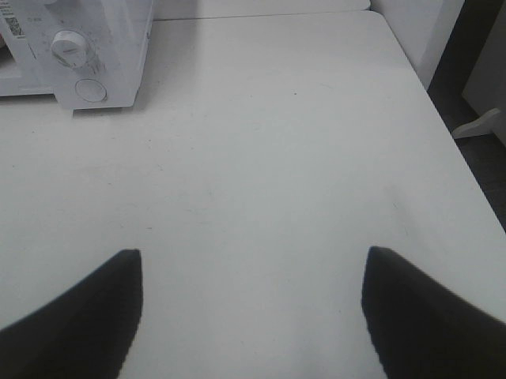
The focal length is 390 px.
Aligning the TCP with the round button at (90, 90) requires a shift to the left.
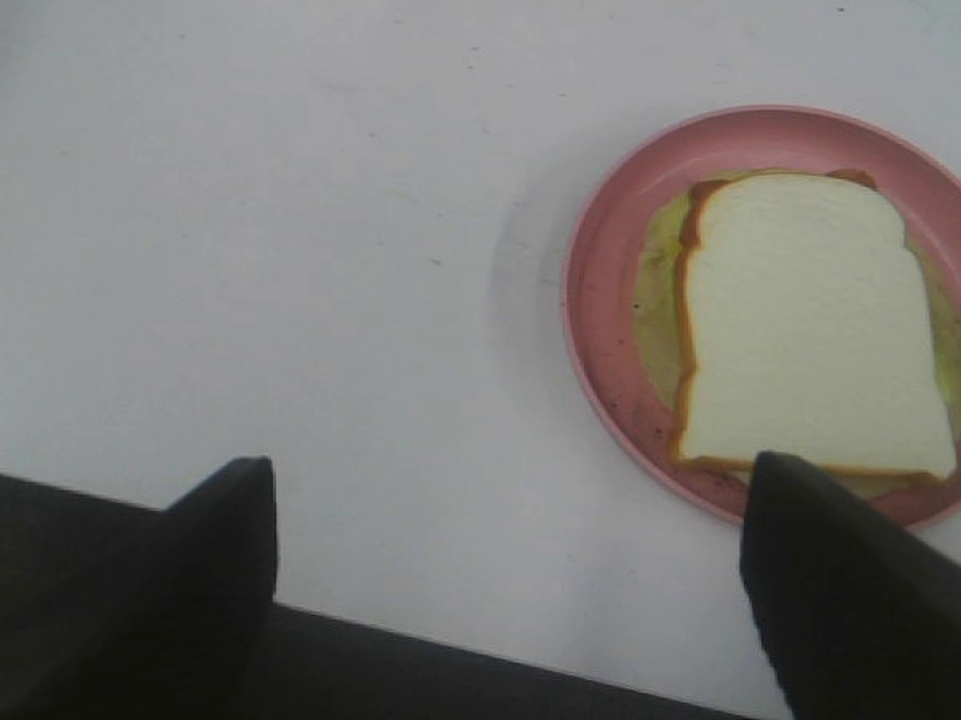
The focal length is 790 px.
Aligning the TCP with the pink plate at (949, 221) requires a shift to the right.
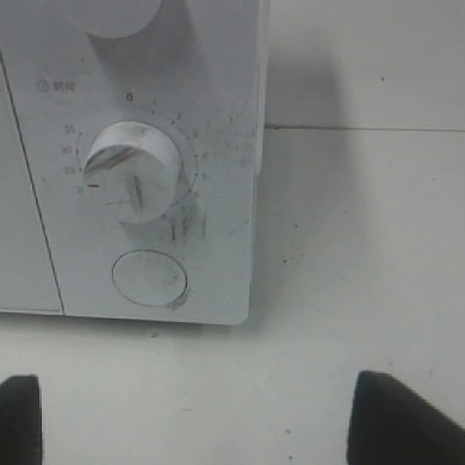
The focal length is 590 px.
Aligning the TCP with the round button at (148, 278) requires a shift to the left.
